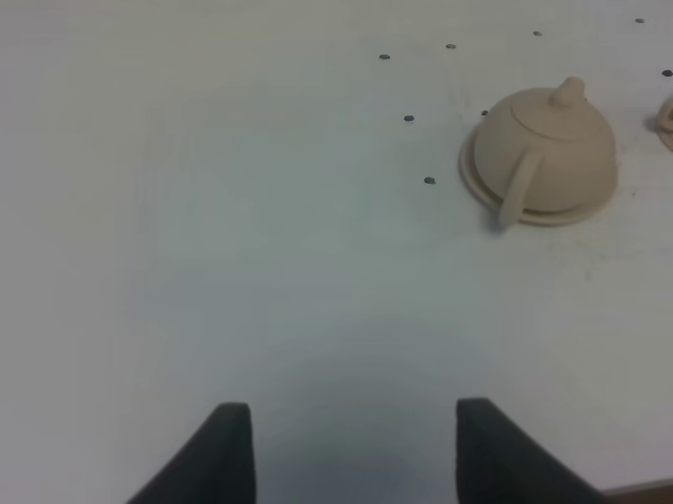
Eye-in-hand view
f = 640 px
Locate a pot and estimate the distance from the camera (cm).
(548,153), 35 centimetres
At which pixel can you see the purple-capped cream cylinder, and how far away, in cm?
There isn't a purple-capped cream cylinder in this view.
